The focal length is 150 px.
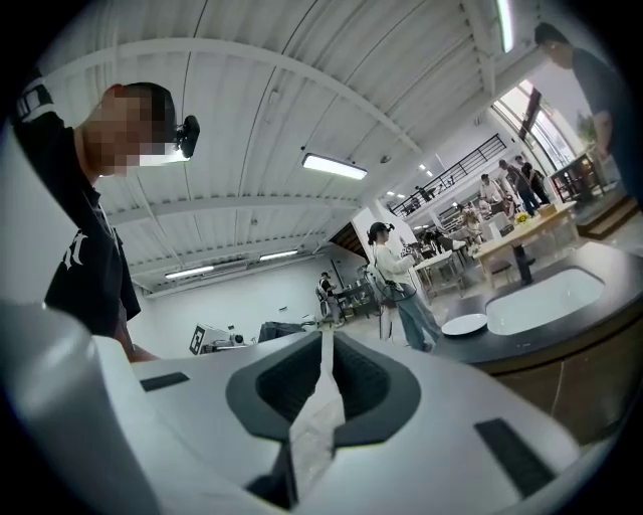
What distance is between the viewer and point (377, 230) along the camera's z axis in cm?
159.0

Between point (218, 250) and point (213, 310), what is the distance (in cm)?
185.7

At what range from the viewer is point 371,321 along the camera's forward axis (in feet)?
10.878

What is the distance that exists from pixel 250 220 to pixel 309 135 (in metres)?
1.901

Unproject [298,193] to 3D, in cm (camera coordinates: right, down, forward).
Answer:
(-46.3, -116.8, 265.5)

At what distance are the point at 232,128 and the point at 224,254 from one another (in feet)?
9.083

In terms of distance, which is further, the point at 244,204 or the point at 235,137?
the point at 244,204

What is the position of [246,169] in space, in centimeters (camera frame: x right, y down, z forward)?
(-101.0, -114.4, 169.9)

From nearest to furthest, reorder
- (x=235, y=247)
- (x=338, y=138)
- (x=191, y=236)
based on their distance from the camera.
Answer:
(x=338, y=138) < (x=191, y=236) < (x=235, y=247)

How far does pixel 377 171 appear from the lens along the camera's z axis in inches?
111.41

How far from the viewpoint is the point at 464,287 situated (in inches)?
88.28

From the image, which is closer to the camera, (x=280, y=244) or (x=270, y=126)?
(x=270, y=126)

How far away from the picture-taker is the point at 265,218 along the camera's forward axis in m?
2.927

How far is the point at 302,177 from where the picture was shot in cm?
229.6

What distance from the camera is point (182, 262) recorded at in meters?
2.585

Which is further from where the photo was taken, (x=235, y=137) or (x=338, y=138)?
(x=338, y=138)

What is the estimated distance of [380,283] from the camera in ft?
4.889

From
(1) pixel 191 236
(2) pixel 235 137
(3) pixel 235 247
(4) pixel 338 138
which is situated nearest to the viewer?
(2) pixel 235 137

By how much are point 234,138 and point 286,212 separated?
1847mm

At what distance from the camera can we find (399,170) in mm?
2715

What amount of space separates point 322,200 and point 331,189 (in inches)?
11.71

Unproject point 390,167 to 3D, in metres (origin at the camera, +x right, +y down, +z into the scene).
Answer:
(1.410, -1.908, 2.814)

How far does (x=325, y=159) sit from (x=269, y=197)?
1174 millimetres
